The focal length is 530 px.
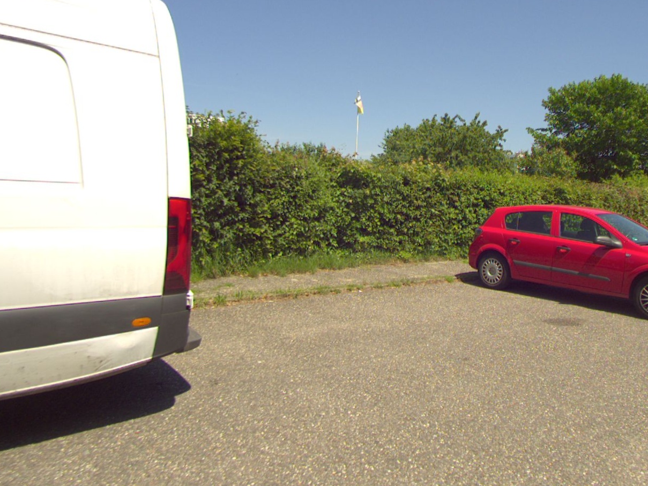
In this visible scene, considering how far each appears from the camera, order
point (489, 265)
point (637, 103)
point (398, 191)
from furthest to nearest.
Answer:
point (637, 103) → point (398, 191) → point (489, 265)

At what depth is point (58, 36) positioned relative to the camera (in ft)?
9.64

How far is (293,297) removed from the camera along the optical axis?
292 inches

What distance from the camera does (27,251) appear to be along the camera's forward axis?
2.88m

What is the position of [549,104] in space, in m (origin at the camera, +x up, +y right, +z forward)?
(9.24, 15.61, 35.28)

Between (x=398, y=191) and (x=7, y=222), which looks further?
(x=398, y=191)

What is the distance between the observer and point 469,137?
28809 mm

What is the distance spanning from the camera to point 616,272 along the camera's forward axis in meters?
7.29

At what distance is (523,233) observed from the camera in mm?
8452

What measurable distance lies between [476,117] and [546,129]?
23.4ft

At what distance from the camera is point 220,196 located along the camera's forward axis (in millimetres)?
8087

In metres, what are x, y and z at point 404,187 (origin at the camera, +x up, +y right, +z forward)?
(1.10, 1.69, 10.89)

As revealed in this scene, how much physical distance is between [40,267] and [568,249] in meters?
7.16

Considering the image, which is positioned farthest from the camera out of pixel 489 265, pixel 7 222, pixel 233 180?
pixel 489 265

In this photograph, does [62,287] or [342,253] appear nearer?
[62,287]

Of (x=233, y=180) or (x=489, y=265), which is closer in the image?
(x=233, y=180)

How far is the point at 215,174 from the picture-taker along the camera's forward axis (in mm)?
8287

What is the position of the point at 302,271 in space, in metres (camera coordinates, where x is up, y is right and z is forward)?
(-0.45, -0.35, 9.04)

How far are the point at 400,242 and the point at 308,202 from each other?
2529 millimetres

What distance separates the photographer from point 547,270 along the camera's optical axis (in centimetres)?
813

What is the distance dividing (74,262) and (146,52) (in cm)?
125

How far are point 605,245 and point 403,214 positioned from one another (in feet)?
14.4

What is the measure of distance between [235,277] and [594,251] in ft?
17.6
